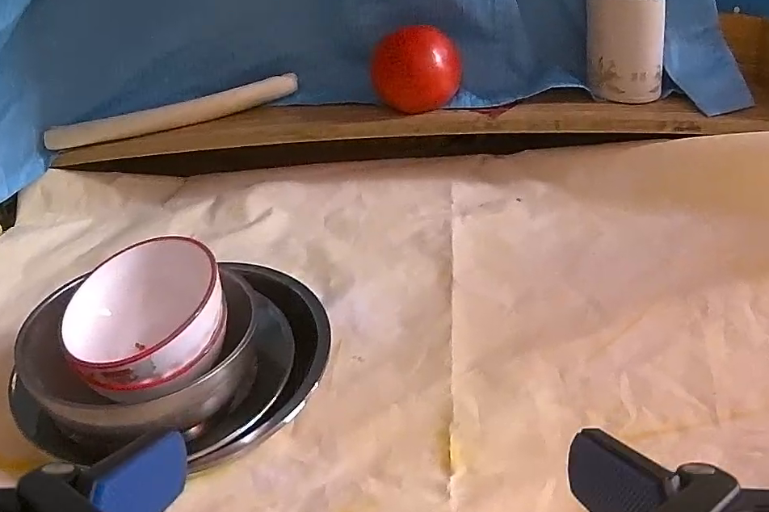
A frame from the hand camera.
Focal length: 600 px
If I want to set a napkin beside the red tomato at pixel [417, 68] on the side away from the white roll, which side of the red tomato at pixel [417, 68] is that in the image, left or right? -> right
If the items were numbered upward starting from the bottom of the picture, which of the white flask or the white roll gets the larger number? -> the white flask
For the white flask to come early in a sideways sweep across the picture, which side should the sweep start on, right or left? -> right
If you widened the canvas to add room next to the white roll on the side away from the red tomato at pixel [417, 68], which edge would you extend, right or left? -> left
